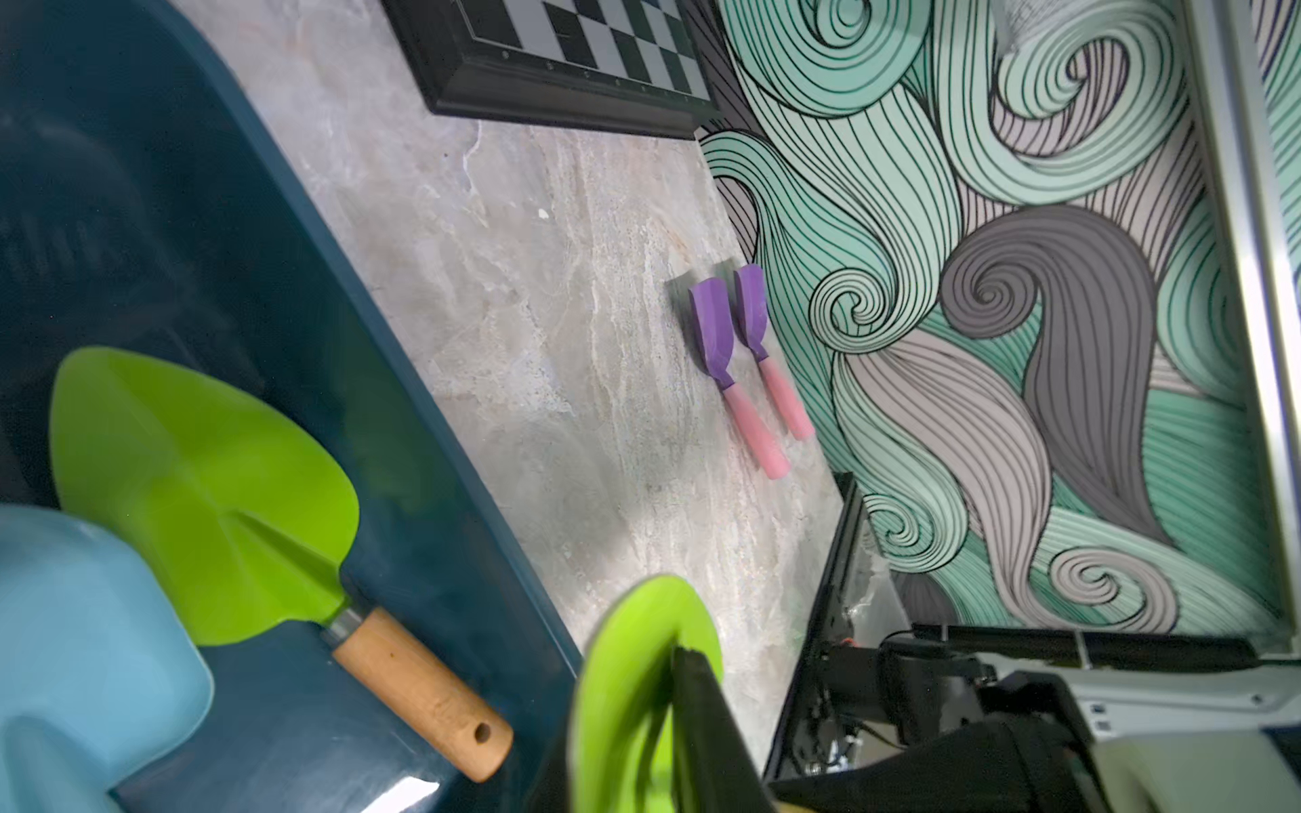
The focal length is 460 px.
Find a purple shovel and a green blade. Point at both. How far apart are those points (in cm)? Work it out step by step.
Purple shovel: pixel (707, 292), depth: about 43.9 cm
Green blade: pixel (183, 464), depth: about 15.5 cm
Gap in the image plane: about 25.2 cm
Depth gap = 43.9 - 15.5 = 28.4 cm
Straight-line distance = sqrt(gap in the image plane^2 + depth gap^2) = sqrt(25.2^2 + 28.4^2) = 38.0 cm
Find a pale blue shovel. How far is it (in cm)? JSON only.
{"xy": [106, 679], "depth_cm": 13.3}
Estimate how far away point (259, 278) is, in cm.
16.7
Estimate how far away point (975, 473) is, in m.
0.622
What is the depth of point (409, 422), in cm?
16.9
